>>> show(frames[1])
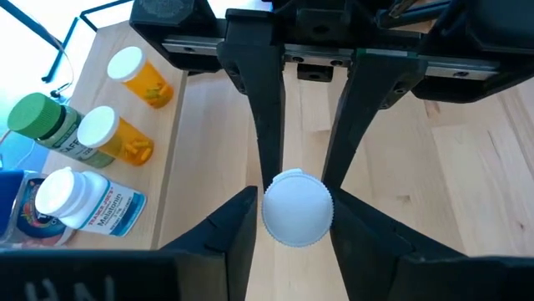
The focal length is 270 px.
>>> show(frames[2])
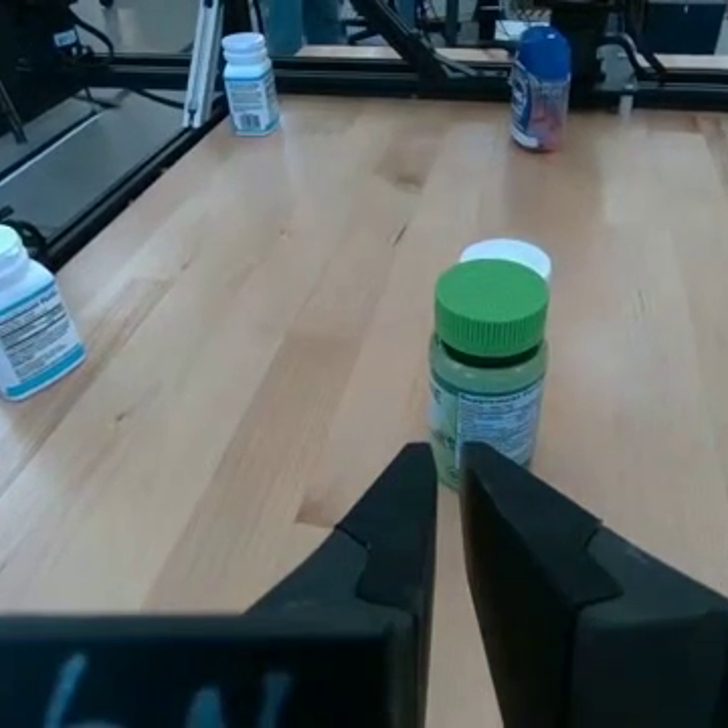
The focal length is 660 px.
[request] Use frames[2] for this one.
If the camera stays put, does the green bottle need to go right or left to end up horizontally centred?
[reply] left
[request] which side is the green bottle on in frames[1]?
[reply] left
